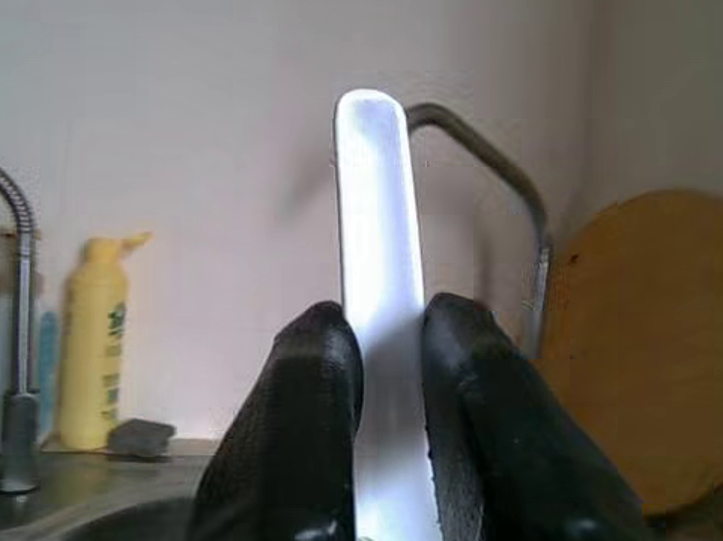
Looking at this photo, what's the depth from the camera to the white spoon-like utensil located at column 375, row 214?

0.109 meters.

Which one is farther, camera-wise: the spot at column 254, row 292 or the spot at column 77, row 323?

The more distant is the spot at column 254, row 292.

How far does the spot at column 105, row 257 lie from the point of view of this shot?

0.529 meters or so.

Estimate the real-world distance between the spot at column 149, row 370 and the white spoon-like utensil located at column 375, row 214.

That's roughly 0.513 meters.

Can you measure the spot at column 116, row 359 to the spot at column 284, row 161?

About 0.247 meters.

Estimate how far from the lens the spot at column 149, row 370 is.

0.568 meters.

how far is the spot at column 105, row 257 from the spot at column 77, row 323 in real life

Looks like 0.063 meters.

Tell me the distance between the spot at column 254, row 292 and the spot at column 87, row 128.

Just about 0.218 meters.

